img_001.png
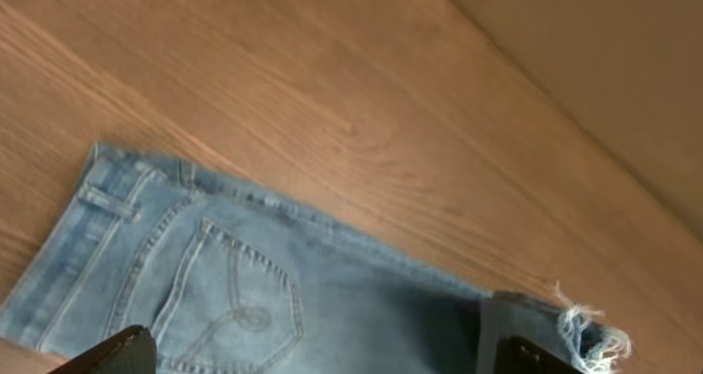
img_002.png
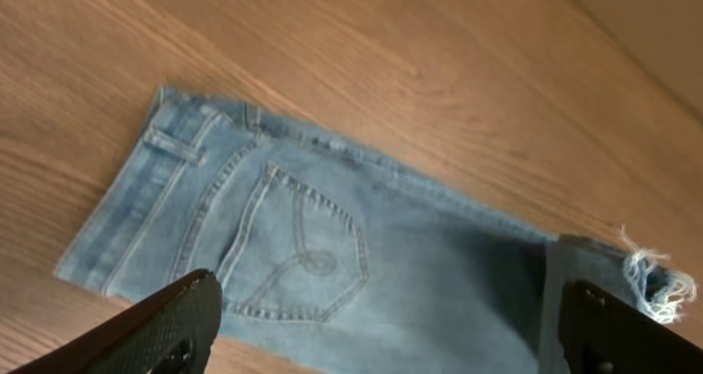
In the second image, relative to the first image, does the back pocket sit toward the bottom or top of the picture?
top
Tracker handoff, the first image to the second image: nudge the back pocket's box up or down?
up
